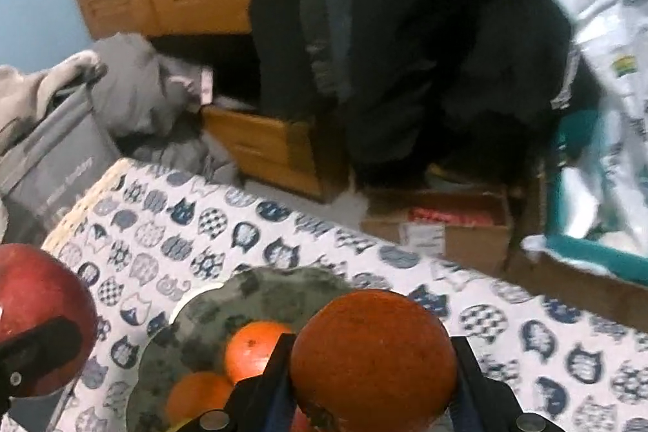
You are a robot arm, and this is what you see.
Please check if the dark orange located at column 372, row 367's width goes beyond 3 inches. No
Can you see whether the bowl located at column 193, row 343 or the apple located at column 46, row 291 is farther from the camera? bowl
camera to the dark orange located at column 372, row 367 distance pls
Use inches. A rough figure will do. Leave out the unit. 4
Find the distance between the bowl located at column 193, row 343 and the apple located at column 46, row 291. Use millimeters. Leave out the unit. 248
